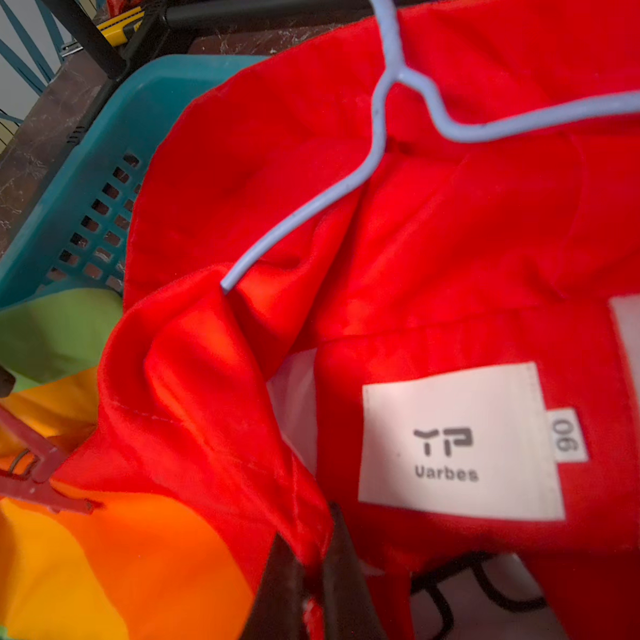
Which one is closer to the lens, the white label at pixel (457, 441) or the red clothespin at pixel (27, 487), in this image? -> the white label
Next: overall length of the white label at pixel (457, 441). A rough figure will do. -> approximately 2 in
